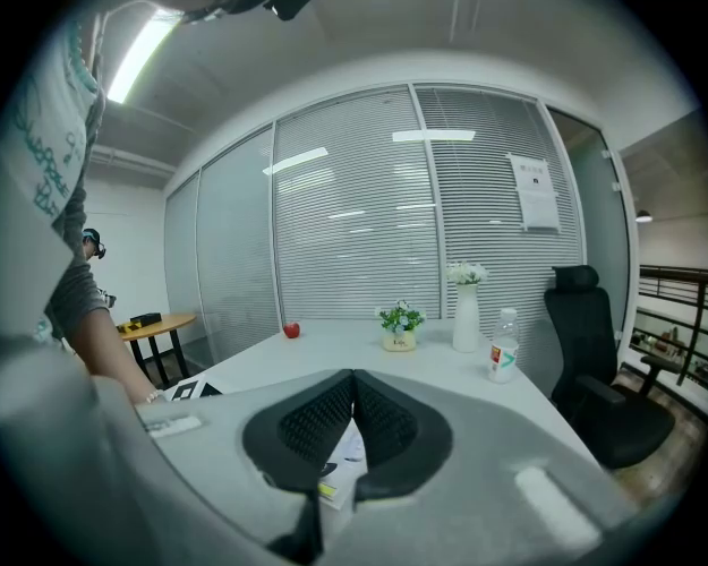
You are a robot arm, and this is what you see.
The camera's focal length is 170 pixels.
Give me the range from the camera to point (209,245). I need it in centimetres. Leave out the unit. 140.3
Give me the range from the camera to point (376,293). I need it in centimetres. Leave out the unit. 103.9
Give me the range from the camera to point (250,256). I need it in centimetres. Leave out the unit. 126.1
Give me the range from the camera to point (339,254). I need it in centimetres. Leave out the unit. 107.7
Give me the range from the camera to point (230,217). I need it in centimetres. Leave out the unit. 129.8
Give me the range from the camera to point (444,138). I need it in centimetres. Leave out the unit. 83.3
